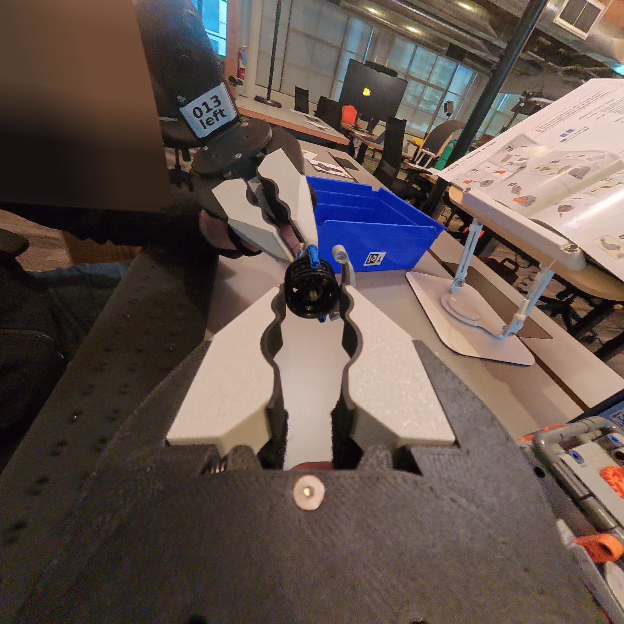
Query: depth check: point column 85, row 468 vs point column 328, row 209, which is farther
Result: Point column 328, row 209
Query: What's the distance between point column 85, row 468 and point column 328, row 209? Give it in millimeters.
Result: 577 mm
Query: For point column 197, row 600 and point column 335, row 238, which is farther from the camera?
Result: Point column 335, row 238
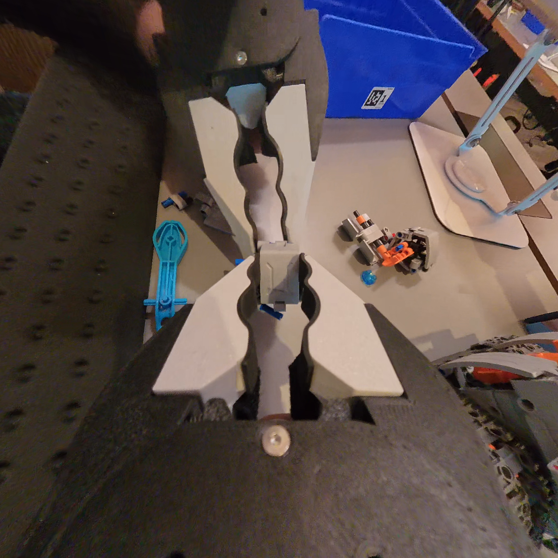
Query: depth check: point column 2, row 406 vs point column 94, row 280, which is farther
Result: Point column 94, row 280
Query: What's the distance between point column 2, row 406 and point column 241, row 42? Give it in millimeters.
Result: 223 mm
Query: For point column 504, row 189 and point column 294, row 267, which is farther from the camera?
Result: Point column 504, row 189
